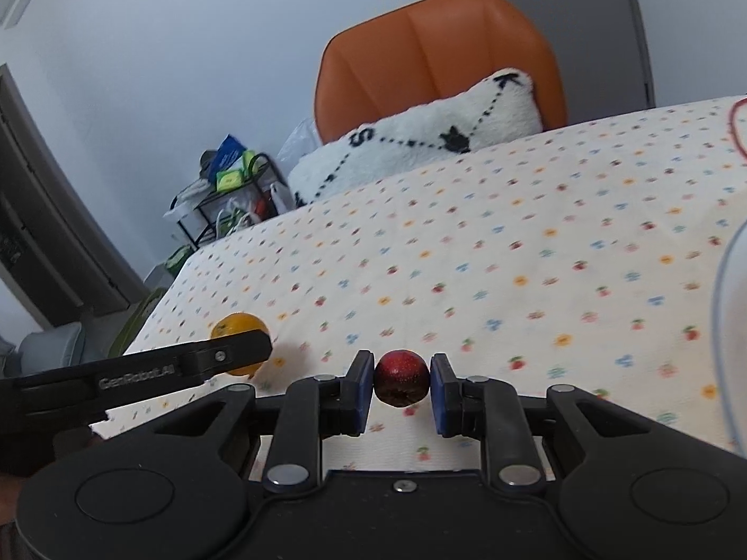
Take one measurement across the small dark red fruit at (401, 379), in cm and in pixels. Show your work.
Physical size ≈ 2.0 cm
Edges: (401, 349), (401, 407)
Apparent size = 407 - 349 = 58 px
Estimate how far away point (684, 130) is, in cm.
27.5
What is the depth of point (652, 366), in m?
0.151
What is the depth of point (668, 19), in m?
1.021
